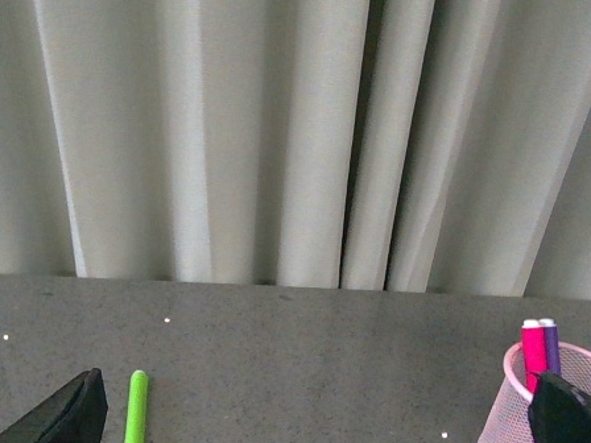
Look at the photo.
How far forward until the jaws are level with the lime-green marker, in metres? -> To be level with the lime-green marker, the gripper must still advance 0.237 m.
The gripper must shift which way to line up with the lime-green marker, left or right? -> Measured against the claw, the lime-green marker lies left.
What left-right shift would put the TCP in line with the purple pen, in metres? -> The lateral move that lines the hand up with the purple pen is 0.205 m right.
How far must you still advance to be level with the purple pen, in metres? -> Measured along the approach axis, the fingertips are short of the purple pen by 0.244 m.
